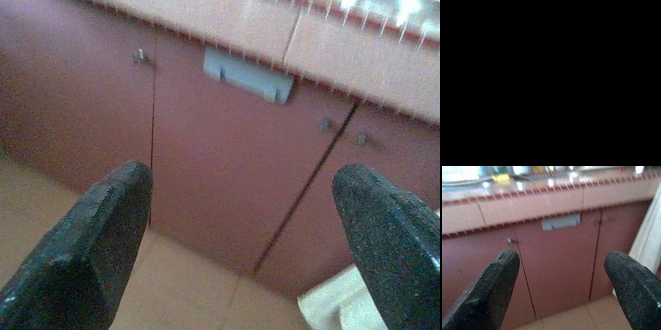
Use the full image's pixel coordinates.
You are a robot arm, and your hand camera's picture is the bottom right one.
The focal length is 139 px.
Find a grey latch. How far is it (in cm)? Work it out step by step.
Pixel: (561, 221)
Endpoints: (541, 226), (580, 218)
Span in the image = sqrt((580 - 541)^2 + (226 - 218)^2) = 40 px
True span: about 14.4 cm
Distance = focal length * true span / span in the image = 139 * 14.4 / 40 = 50.0 cm
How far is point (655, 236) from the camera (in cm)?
50.3
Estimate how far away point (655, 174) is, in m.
0.442
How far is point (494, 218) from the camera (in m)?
0.363
